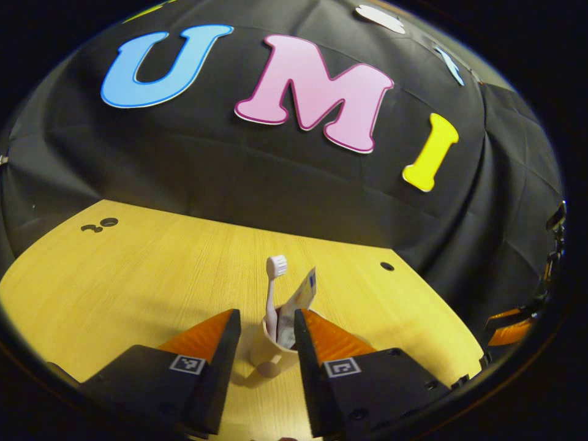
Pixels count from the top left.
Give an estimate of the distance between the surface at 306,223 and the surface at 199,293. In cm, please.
35.9
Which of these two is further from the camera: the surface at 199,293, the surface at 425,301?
surface at 425,301
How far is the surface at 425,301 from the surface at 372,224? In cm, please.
32.4
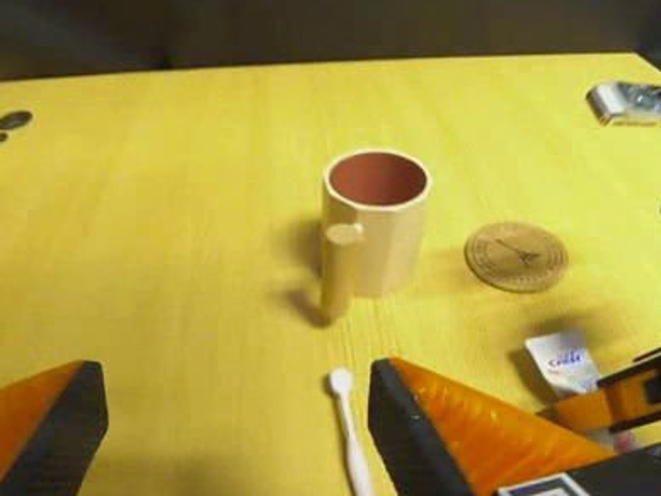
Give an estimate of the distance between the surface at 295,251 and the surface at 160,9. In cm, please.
41.6
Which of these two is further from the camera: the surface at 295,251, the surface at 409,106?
surface at 409,106
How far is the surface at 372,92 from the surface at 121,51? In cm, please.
34.5
